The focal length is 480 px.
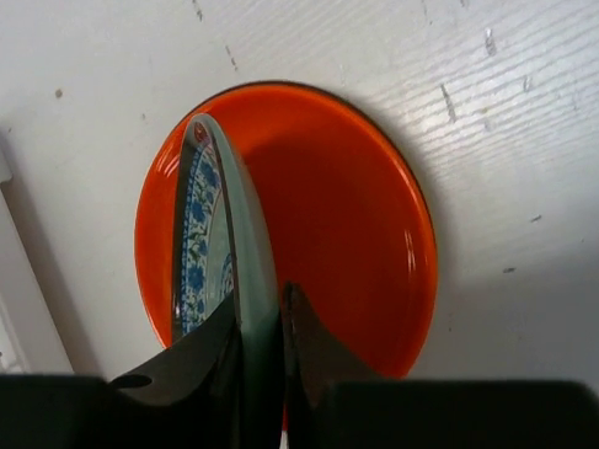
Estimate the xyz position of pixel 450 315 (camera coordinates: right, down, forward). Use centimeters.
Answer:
(6.2, 3.8, 19.8)

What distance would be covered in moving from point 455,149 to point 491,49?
0.124 feet

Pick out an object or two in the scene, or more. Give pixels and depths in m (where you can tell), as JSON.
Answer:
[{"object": "orange plate", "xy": [352, 246], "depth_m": 0.199}, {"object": "blue patterned plate", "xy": [220, 220]}]

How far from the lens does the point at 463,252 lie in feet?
0.632

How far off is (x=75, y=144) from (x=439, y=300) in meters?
0.227

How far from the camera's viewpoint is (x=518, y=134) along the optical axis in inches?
7.03

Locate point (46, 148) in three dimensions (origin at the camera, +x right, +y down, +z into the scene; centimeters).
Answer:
(-16.0, -4.8, 30.1)

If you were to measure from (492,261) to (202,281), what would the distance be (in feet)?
0.410

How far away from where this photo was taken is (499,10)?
17.7cm

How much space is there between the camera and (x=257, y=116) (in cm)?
20.8

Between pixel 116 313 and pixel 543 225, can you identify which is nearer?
pixel 543 225

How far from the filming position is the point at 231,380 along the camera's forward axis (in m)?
0.090

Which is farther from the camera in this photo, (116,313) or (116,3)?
(116,313)

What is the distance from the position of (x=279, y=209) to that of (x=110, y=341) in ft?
0.522

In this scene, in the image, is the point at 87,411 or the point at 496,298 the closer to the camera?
the point at 87,411

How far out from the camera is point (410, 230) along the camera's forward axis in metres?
0.183

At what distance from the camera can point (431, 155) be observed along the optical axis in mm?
194

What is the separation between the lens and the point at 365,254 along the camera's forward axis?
0.644 feet
